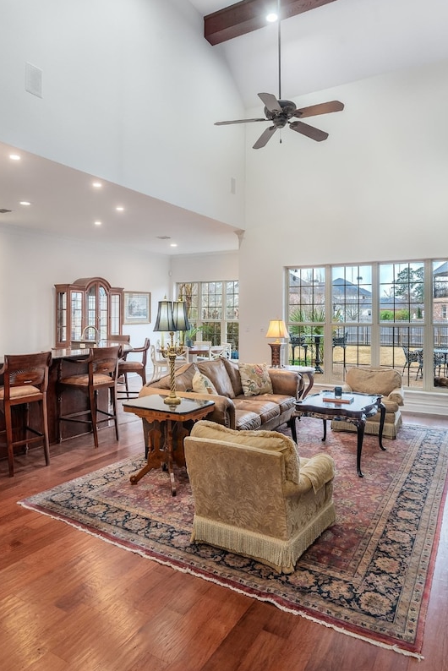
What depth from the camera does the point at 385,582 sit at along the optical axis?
2349mm

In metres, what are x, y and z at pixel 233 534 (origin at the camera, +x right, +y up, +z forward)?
(0.06, -1.18, 2.54)

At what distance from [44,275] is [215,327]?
4334 millimetres

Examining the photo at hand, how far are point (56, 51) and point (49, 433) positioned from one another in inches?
158

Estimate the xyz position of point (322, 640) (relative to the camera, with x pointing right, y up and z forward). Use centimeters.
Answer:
(44, -137, 193)

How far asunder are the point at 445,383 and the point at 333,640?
5450mm

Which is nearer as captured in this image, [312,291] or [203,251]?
[312,291]

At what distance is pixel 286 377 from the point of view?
549 cm

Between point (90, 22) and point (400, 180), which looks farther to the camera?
point (400, 180)

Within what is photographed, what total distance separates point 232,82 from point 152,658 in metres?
7.94

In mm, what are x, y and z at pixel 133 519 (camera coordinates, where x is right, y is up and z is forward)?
(-639, -1300, 3012)

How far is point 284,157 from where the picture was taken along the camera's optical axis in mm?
7432

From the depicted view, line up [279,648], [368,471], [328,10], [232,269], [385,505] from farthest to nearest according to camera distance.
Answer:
[232,269] → [328,10] → [368,471] → [385,505] → [279,648]

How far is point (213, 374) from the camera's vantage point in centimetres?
479

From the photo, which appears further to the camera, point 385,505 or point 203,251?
point 203,251

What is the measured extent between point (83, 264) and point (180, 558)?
7.24m

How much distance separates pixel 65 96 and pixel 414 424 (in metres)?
5.75

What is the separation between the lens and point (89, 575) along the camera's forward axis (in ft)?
7.80

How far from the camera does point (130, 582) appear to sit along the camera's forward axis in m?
2.33

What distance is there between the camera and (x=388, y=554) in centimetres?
262

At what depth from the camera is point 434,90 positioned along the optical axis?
6.22 meters

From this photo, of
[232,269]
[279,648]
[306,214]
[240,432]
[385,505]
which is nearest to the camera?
[279,648]

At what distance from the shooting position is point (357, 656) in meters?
1.85
